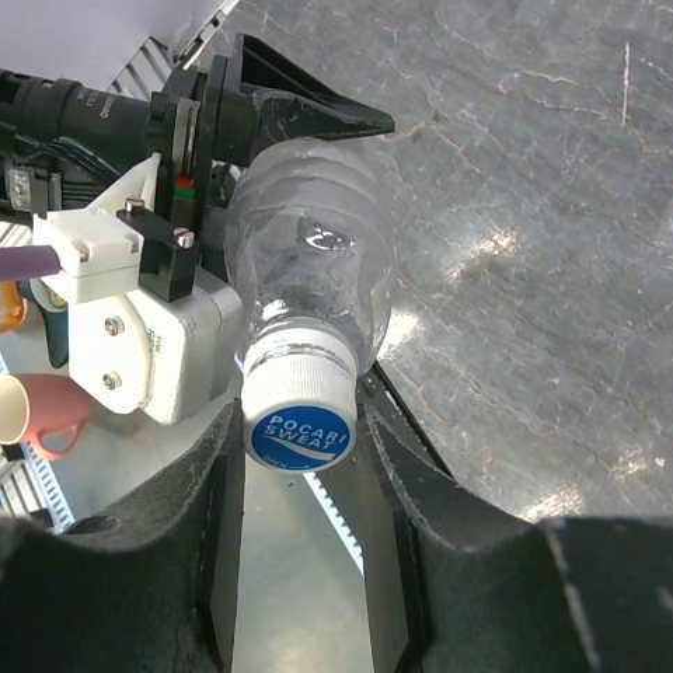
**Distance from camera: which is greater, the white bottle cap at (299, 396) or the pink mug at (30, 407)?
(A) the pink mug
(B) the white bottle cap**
(A) the pink mug

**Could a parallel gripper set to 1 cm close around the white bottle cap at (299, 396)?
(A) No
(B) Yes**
(A) No

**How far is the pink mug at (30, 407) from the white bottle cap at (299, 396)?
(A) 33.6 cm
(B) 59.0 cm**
(B) 59.0 cm

